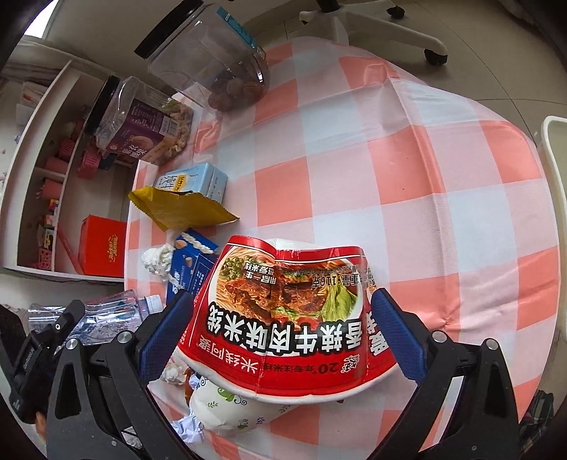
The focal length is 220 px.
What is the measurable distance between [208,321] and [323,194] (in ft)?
0.418

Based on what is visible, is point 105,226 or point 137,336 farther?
point 105,226

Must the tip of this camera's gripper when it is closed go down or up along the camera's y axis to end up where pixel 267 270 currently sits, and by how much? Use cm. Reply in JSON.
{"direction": "up", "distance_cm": 1.8}

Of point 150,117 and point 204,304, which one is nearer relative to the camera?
point 204,304

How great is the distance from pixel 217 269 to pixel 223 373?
60 mm

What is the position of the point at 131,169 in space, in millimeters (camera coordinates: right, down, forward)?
(-986, -401, 1127)

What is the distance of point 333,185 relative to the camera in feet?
0.562

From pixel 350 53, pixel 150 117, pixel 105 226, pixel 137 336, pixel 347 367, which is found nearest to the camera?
pixel 137 336

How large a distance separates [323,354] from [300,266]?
0.153 feet

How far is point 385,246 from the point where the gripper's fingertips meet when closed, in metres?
0.078

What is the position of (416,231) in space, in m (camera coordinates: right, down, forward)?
(0.093, 0.000, 0.133)

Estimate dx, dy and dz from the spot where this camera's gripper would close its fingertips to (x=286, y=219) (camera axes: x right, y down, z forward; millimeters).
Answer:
(1, -46, 60)

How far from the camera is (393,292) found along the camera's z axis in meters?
0.136

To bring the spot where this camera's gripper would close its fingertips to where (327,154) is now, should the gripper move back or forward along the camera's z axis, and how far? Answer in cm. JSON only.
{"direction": "forward", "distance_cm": 4.8}

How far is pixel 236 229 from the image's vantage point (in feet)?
0.709

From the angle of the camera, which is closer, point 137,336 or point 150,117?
point 137,336

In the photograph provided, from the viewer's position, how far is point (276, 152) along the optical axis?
20.3cm

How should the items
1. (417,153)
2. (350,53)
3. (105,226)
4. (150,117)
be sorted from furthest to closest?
(105,226) → (150,117) → (350,53) → (417,153)

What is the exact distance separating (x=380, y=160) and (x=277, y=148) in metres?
0.100

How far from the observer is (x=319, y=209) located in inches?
6.90

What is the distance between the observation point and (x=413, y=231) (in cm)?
13.5

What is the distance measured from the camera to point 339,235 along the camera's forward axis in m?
0.164

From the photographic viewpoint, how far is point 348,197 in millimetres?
164

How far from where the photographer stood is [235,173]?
0.227 metres

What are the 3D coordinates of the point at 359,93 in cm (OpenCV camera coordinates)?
(7.0, -12.7, 16.2)

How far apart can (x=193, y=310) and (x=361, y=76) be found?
0.235 metres

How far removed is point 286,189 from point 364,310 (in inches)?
4.91
